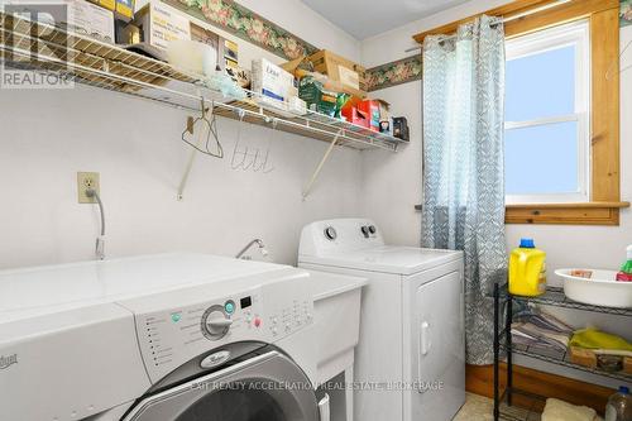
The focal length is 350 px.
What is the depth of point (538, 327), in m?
1.946
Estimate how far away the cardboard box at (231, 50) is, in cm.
156.9
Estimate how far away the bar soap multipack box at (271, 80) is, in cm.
160.5
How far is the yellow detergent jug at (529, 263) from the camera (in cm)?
182.3
